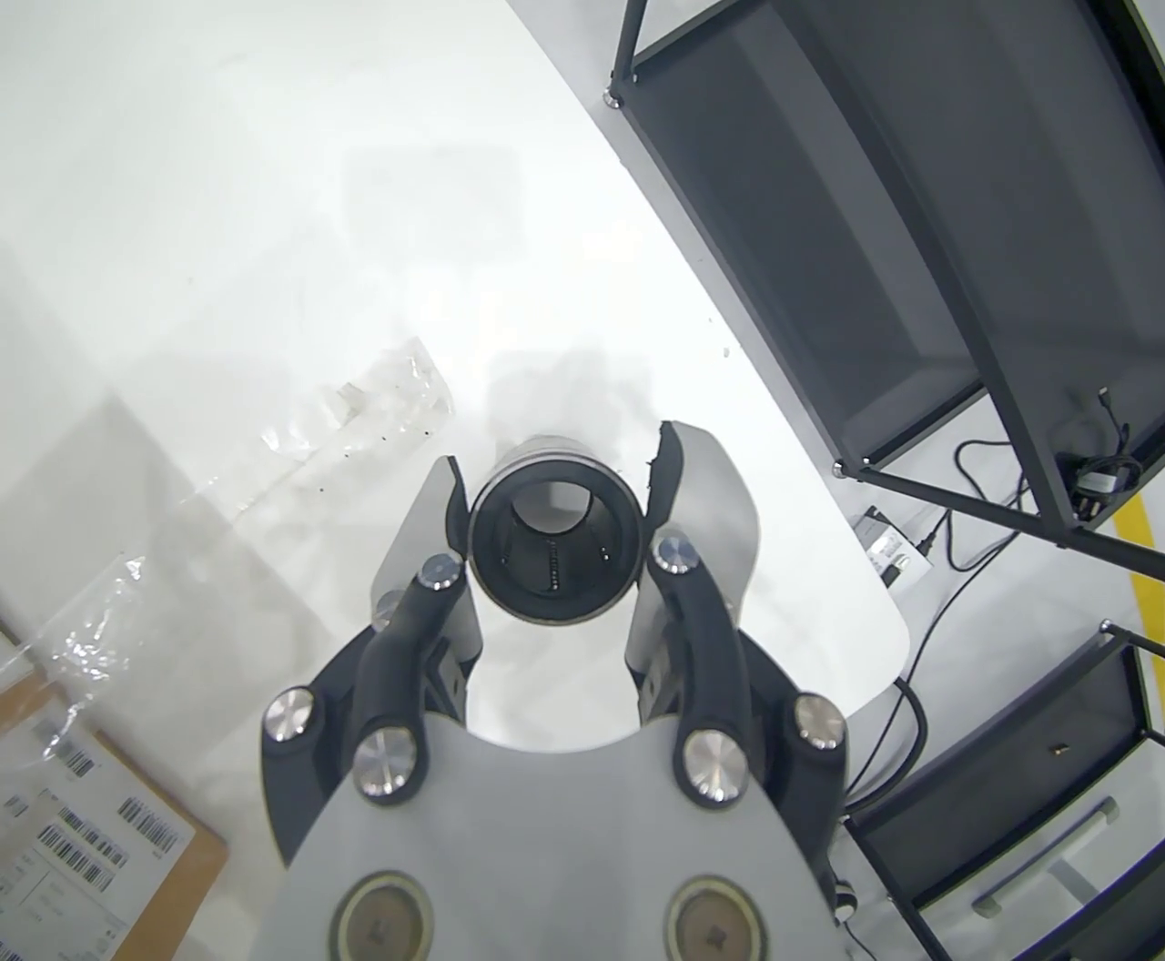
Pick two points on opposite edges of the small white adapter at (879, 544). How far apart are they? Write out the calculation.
Actual size ≈ 14.9 cm
Endpoints: (857, 521), (915, 582)
Size in the image = √((915 - 857)² + (582 - 521)²) = 84 px
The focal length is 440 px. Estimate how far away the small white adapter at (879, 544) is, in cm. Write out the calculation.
Distance = focal length · actual size / size in the image = 440 · 14.9 / 84 = 78.0 cm
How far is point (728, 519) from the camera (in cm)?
9.0
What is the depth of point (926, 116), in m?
0.331
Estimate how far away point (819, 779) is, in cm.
6.1
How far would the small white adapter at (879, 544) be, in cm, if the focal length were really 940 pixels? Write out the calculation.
Distance = focal length · actual size / size in the image = 940 · 14.9 / 84 = 166.7 cm
